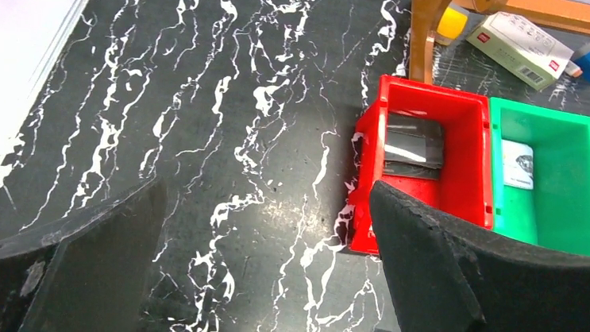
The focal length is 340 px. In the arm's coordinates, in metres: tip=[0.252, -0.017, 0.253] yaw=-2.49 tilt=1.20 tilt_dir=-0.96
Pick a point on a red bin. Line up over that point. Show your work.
Red bin: at (458, 193)
Going straight down, the gripper lands at: (247, 230)
Gap right in the image ~ 0.225 m
Gap up in the image ~ 0.036 m
Image right, in the arm's axes = (cos(yaw), sin(yaw)) = (cos(-2.49), sin(-2.49)) = (-0.795, -0.606)
Image up, in the arm's axes = (-sin(yaw), cos(yaw)) = (0.606, -0.795)
Move = gap right * image right + gap up * image up = 0.225 * (-0.795, -0.606) + 0.036 * (0.606, -0.795) = (-0.157, -0.165) m
New position = tip + move = (0.252, -0.017) + (-0.157, -0.165) = (0.095, -0.182) m
Length of the move = sqrt((-0.157)**2 + (-0.165)**2) = 0.228 m
Lined up before the move (within 0.02 m)? 0.228 >= 0.02, so no
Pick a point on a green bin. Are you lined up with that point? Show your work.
Green bin: at (553, 216)
Going straight down, the gripper lands at: (247, 230)
Gap right in the image ~ 0.345 m
Gap up in the image ~ 0.014 m
Image right, in the arm's axes = (cos(yaw), sin(yaw)) = (cos(-2.49), sin(-2.49)) = (-0.795, -0.606)
Image up, in the arm's axes = (-sin(yaw), cos(yaw)) = (0.606, -0.795)
Move = gap right * image right + gap up * image up = 0.345 * (-0.795, -0.606) + 0.014 * (0.606, -0.795) = (-0.266, -0.220) m
New position = tip + move = (0.252, -0.017) + (-0.266, -0.220) = (-0.014, -0.237) m
Length of the move = sqrt((-0.266)**2 + (-0.220)**2) = 0.345 m
Lined up (within 0.02 m)? 0.345 >= 0.02, so no
